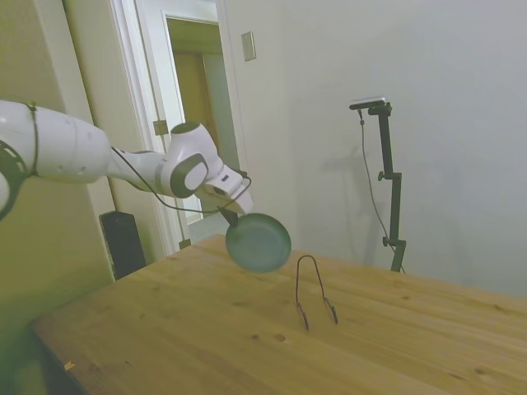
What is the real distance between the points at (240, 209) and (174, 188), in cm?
19.5
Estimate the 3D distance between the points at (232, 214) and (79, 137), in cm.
48.7
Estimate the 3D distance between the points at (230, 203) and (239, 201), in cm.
4.3
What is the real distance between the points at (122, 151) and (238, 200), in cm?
28.3
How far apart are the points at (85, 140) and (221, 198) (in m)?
0.399
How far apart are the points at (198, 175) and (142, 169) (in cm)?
12.7
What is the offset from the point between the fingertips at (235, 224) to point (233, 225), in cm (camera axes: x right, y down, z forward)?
-0.3, 0.1, -1.8
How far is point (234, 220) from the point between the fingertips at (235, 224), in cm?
3.1
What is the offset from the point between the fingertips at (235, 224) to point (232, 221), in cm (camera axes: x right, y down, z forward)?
-0.4, -1.0, -3.2
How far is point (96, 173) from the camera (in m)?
0.537
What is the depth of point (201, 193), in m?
0.910
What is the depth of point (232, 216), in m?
0.926
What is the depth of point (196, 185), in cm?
72.6
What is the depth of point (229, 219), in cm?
93.8
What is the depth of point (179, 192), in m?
0.704
